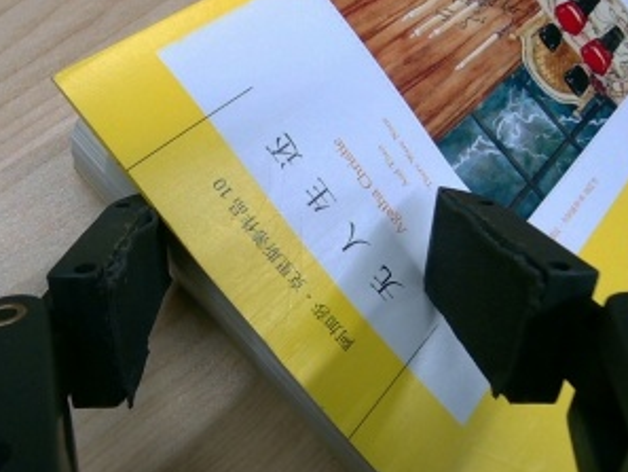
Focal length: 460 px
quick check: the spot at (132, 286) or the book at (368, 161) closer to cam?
The spot at (132, 286)
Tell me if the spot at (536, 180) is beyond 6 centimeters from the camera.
Yes
